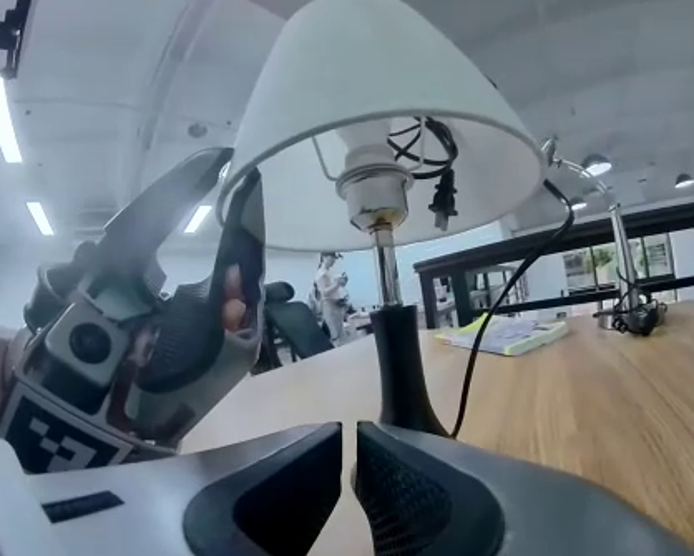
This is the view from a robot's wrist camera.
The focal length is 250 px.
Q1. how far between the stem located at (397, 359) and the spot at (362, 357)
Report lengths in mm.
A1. 464 mm.

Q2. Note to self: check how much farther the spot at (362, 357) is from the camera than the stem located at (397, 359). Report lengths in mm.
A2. 442 mm.

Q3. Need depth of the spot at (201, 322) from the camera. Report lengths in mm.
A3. 99 mm.

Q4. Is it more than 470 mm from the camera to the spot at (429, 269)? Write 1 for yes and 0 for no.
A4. 1

